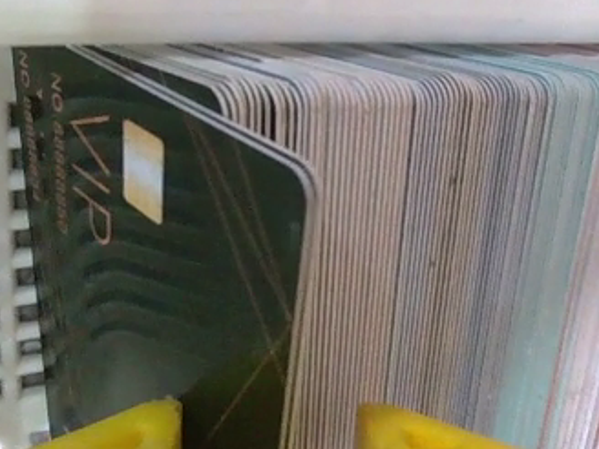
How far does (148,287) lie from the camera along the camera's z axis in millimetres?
90

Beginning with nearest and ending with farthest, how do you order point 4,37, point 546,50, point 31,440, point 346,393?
point 4,37 → point 346,393 → point 546,50 → point 31,440

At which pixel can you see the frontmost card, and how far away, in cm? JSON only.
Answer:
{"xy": [170, 267], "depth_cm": 8.5}

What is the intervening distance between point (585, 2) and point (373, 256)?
0.059 meters

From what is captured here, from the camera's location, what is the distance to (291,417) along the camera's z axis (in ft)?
0.278

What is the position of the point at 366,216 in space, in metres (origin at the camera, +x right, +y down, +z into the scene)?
(0.008, -0.001, 0.087)

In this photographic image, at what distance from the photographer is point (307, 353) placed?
0.089 metres

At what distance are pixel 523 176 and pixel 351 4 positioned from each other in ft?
0.107

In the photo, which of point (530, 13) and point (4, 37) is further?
point (530, 13)

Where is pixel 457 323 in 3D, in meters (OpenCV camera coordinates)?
(0.022, 0.014, 0.101)

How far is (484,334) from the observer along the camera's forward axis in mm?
105

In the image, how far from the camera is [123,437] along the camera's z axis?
0.082 metres

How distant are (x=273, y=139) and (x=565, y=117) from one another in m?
0.045

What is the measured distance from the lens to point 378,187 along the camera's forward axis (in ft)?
0.281

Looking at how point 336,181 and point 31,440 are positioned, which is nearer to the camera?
point 336,181

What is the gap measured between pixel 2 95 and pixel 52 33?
0.137 feet

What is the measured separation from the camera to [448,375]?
0.105m

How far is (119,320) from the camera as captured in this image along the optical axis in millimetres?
98

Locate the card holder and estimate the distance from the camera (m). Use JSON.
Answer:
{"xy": [234, 2], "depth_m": 0.083}
